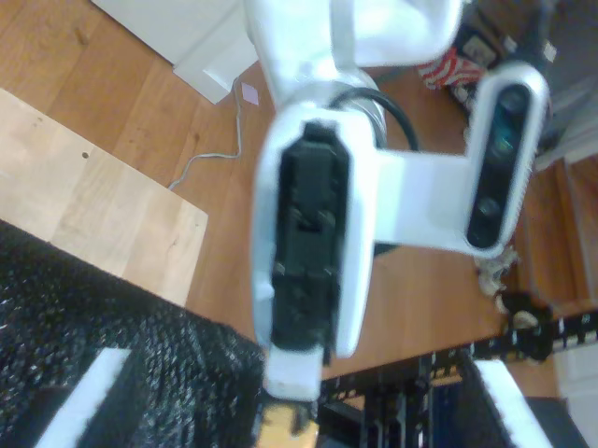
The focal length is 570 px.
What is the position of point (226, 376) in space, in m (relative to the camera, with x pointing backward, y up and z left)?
(-0.605, -0.164, 0.084)

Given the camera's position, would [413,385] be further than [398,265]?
No

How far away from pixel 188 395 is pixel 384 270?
180.2 cm

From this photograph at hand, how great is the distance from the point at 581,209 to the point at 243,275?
2212mm

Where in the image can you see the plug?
(280, 425)

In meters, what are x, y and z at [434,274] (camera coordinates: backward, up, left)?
(-2.579, -0.240, -0.579)

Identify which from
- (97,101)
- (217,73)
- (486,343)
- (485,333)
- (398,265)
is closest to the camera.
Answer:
(486,343)

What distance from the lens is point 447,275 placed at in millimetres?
2661

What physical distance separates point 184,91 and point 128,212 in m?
1.36

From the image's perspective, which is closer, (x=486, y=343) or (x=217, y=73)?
(x=486, y=343)

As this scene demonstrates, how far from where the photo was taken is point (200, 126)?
6.449 feet

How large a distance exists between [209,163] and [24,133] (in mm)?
1311

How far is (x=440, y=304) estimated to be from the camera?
2.52 metres

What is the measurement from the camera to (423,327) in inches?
93.18

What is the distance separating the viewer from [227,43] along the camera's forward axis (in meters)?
1.88

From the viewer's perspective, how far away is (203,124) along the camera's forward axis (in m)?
1.98

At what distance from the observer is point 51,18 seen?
5.487ft

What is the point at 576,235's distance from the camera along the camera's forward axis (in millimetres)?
3101
